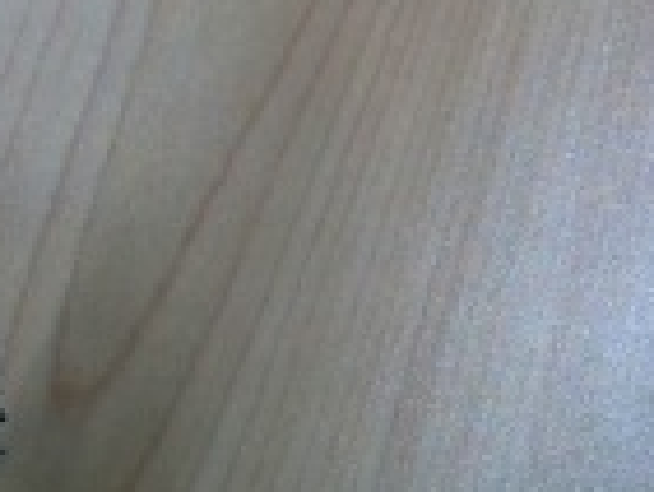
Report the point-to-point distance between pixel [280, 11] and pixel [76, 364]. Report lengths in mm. 48 mm
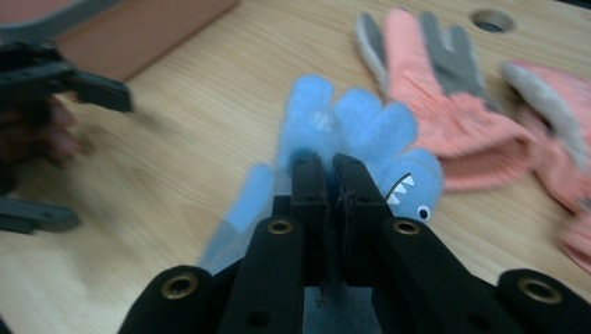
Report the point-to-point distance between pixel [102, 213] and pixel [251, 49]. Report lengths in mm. 226 mm
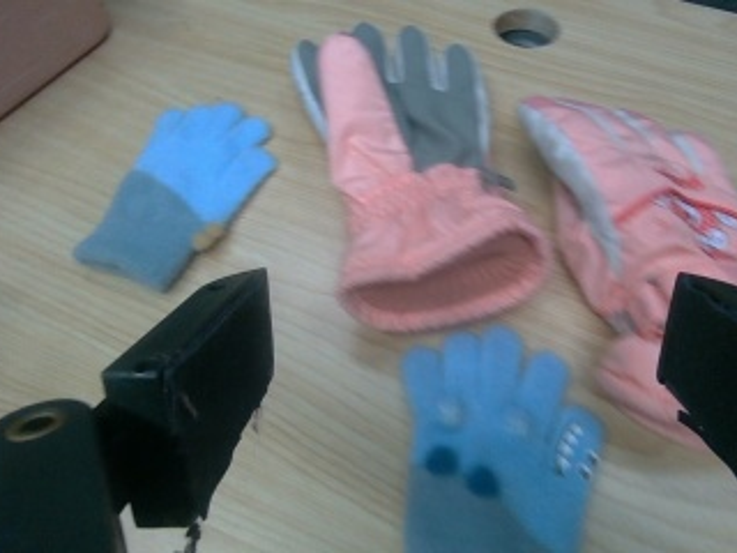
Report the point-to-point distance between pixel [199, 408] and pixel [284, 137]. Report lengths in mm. 276 mm
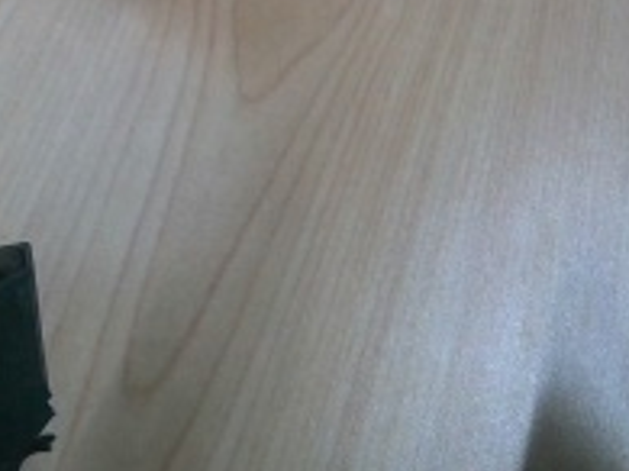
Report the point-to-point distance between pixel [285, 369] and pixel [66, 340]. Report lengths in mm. 36 mm
